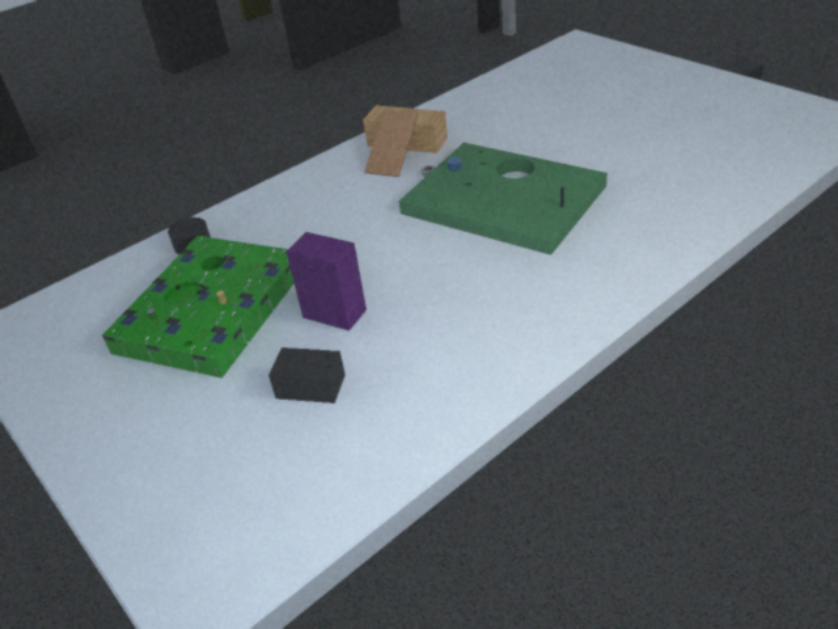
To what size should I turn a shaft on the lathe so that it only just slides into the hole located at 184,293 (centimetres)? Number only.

3.9

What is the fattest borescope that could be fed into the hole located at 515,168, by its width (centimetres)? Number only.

4.5

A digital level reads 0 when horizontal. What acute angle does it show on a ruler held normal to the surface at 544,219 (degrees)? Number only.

90

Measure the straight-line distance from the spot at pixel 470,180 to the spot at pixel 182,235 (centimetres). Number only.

33.0

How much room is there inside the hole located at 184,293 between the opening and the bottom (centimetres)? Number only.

0.5

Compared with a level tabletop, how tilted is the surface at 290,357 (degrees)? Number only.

0

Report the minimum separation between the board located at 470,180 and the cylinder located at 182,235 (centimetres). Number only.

21.7

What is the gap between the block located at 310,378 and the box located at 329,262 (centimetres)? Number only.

5.7

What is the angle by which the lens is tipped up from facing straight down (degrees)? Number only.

50

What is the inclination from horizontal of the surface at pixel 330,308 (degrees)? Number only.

90

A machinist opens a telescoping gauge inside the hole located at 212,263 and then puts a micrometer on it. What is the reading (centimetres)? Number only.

2.5

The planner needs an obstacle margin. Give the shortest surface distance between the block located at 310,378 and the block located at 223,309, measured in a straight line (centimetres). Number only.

5.6

